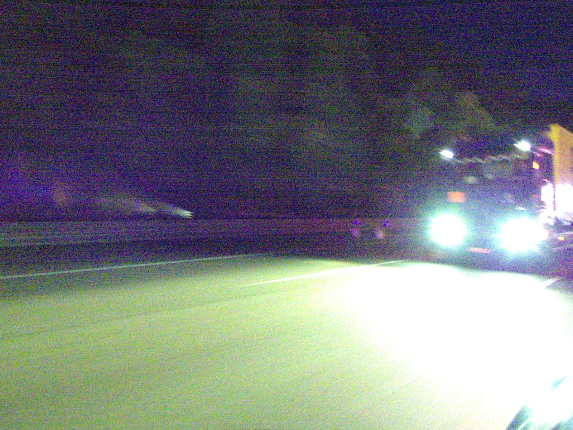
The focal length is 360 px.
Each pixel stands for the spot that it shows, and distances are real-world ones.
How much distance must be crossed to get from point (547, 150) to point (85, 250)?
14029mm

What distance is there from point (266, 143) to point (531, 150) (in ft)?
45.7

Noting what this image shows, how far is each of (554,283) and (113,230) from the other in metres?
12.8

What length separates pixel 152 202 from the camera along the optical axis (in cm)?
1708

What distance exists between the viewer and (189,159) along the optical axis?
1858 cm

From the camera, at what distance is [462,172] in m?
10.7

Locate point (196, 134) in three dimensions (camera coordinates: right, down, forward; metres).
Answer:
(-4.80, -4.10, 18.56)

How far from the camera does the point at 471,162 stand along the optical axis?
12109 millimetres

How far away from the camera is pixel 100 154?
1582 cm

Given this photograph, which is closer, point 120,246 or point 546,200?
point 546,200

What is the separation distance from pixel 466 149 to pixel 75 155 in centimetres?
1523

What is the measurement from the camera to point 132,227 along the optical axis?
12944mm

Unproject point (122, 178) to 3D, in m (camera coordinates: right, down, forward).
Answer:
(-7.89, -1.70, 16.58)

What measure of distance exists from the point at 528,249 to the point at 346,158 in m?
16.6

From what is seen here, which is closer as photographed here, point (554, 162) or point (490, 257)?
point (554, 162)

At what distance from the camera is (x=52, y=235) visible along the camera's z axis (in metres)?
11.2

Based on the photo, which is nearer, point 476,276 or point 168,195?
point 476,276

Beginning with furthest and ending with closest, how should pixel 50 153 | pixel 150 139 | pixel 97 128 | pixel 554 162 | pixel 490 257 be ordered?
pixel 150 139 > pixel 97 128 > pixel 50 153 > pixel 490 257 > pixel 554 162

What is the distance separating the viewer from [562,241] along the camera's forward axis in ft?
40.2

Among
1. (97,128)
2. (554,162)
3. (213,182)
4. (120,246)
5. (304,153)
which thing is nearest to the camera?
(554,162)

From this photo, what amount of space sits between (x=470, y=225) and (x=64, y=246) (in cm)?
1335

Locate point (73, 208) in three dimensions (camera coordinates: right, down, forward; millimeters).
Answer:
(-9044, -273, 14527)

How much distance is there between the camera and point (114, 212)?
15579 mm
